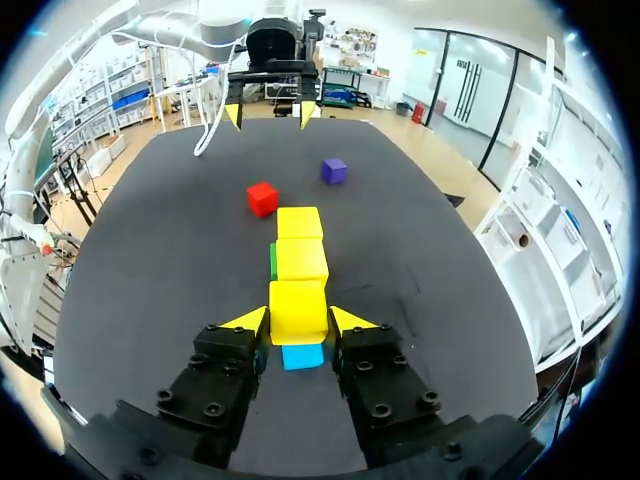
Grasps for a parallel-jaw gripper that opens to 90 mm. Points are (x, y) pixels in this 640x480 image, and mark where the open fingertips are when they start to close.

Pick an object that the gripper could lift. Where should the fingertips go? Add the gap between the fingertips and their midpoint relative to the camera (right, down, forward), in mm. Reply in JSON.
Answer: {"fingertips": [[244, 210], [279, 196]], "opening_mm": 53, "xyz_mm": [-59, -39, 279]}

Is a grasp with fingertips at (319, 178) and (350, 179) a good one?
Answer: Yes

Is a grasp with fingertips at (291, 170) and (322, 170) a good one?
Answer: No

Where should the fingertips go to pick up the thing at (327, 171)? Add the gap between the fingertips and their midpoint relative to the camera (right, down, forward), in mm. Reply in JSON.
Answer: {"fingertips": [[316, 179], [352, 174]], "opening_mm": 68, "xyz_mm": [47, -91, 336]}

